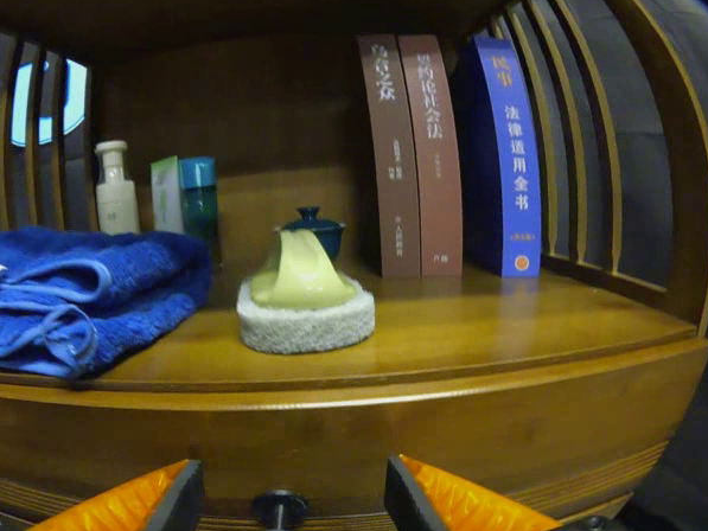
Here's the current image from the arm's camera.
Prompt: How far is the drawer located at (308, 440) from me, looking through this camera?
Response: approx. 13.0 cm

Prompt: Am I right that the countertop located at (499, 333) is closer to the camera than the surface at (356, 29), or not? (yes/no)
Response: yes

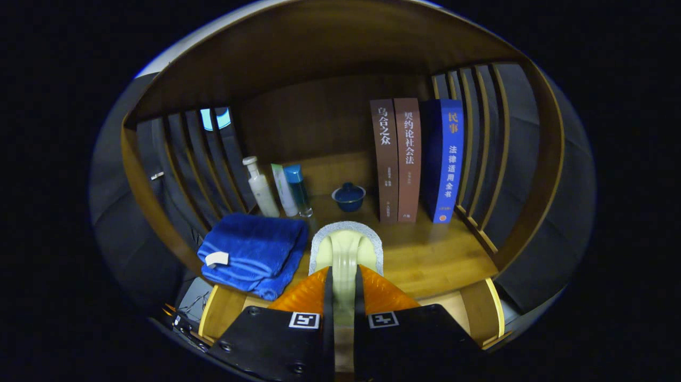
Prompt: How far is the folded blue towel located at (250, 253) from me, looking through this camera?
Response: approx. 22.8 cm

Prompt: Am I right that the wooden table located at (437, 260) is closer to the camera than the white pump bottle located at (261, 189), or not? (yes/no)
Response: yes

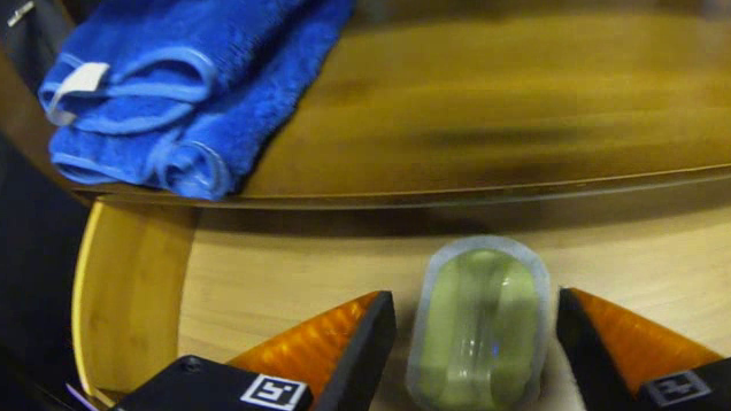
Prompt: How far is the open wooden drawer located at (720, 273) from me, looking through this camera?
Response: approx. 14.4 cm

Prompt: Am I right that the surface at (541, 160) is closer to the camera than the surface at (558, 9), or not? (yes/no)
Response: yes

